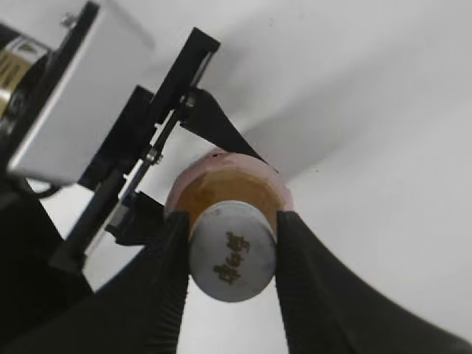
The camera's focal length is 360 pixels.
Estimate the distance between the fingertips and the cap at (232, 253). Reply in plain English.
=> Estimated at 0.008 metres.
